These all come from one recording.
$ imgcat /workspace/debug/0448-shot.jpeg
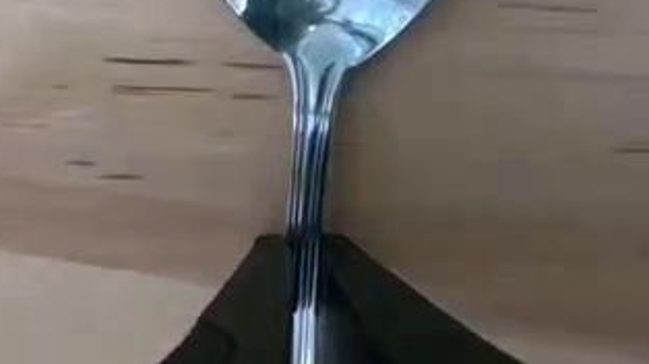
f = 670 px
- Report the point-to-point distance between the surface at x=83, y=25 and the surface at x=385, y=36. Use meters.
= 0.050
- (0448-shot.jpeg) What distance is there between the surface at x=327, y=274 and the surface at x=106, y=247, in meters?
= 0.049
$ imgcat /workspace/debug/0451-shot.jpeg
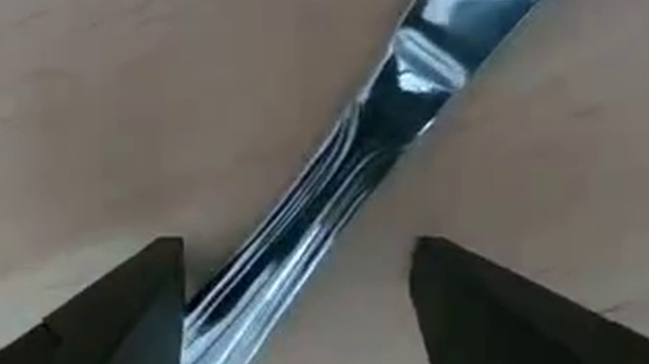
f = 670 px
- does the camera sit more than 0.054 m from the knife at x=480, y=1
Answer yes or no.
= Yes
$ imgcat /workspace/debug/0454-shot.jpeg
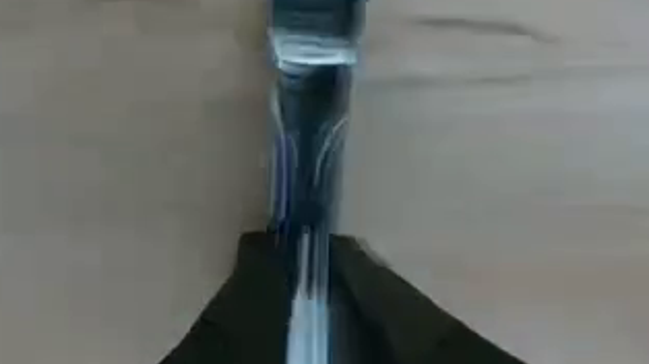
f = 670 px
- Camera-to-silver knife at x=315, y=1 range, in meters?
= 0.106
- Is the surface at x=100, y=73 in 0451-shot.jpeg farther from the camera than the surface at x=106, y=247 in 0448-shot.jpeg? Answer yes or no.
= No
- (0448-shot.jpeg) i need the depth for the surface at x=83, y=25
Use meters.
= 0.105
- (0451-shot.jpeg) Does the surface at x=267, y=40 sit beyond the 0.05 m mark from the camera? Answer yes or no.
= Yes
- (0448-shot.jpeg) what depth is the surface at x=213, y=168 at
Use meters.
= 0.112
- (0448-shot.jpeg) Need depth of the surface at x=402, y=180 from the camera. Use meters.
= 0.108
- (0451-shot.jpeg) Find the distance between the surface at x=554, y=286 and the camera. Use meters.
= 0.116
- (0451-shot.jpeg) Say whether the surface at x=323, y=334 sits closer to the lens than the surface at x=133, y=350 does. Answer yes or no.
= No
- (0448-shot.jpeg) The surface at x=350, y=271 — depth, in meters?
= 0.092
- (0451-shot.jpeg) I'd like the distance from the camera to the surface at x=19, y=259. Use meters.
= 0.108
